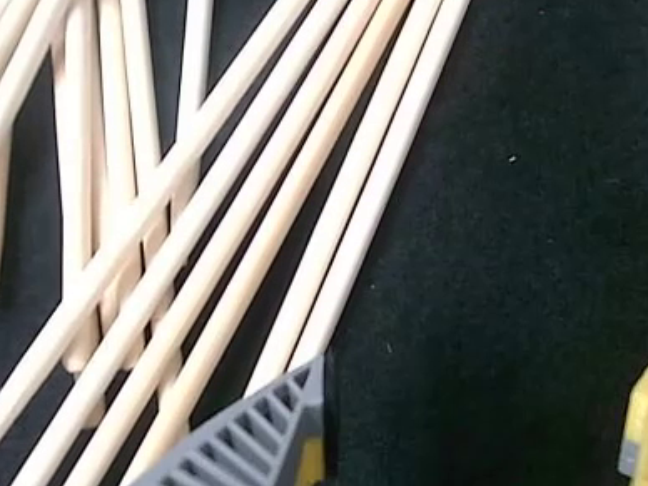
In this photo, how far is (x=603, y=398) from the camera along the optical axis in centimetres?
14.5

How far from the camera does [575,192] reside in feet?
0.515

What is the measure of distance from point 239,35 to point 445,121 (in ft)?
0.172

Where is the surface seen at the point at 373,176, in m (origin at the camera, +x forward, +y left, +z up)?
(0.162, -0.011, 0.014)

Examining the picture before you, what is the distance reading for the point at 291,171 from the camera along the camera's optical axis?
6.46 inches

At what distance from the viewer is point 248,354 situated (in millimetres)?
160

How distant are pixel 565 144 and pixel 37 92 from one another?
0.398 ft

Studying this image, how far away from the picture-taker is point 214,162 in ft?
0.560

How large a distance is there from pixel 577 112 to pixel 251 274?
78 mm

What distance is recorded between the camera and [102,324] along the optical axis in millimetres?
164

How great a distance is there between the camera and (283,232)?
162 millimetres

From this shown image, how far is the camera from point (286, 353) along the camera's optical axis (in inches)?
6.14

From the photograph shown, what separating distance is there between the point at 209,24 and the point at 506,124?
0.239 feet

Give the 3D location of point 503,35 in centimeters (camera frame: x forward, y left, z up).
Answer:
(16.9, -4.0, 4.6)

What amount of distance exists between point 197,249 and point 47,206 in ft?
0.124

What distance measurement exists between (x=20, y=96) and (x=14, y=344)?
0.182 ft

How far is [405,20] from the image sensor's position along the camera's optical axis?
17.3 cm

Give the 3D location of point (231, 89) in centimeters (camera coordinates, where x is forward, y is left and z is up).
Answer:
(17.0, 2.0, 3.4)
